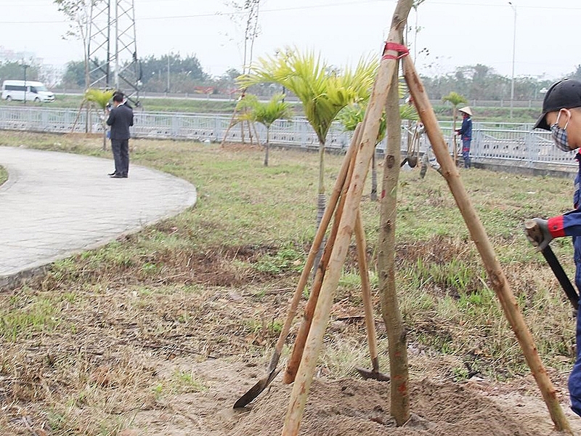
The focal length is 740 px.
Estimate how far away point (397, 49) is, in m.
3.20
